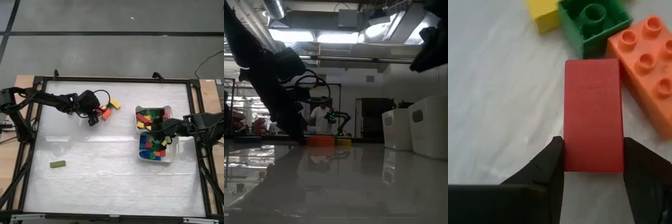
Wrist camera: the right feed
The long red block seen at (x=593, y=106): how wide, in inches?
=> 1.2 in.
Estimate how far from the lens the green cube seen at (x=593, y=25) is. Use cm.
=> 11.3 cm.
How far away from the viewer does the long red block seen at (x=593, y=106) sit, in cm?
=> 10.4 cm.
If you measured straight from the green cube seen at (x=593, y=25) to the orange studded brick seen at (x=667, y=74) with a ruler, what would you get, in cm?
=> 4.8 cm.
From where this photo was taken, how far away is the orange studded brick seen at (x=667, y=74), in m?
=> 0.102 m.
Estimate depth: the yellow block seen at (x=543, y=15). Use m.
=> 0.123 m.
